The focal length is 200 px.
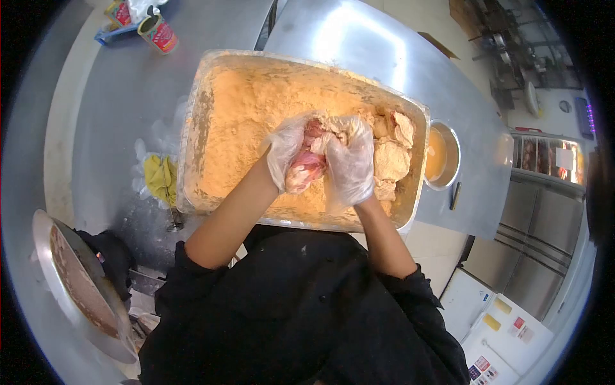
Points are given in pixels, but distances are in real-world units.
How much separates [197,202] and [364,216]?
301 mm

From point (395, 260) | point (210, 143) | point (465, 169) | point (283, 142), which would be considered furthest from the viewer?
point (465, 169)

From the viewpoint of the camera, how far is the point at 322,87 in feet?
1.348

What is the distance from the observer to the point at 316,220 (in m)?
0.394

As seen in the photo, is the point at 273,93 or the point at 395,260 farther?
the point at 273,93

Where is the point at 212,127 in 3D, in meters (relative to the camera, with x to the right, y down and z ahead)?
(-0.205, -0.159, 0.405)

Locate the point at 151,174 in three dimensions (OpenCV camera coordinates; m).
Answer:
(-0.399, -0.056, 0.412)

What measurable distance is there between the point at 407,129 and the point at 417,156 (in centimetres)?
7.7

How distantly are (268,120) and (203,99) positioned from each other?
16.2 centimetres

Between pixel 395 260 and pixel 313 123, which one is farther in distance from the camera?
pixel 395 260

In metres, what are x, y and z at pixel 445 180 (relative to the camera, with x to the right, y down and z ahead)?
(0.461, -0.051, 0.506)

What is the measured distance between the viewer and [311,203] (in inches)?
18.14

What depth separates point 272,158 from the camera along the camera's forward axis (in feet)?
0.787

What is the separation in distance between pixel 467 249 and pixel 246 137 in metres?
3.091

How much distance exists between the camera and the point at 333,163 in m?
0.245

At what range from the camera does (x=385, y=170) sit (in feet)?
1.410

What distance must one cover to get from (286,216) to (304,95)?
0.281 metres

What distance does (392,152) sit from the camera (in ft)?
1.351

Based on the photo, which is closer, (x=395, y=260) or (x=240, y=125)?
(x=395, y=260)

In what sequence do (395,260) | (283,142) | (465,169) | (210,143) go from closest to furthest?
1. (283,142)
2. (395,260)
3. (210,143)
4. (465,169)

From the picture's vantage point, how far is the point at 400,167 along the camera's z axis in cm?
41.9

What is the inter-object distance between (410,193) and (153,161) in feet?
2.180

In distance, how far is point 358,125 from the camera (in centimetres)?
23.3
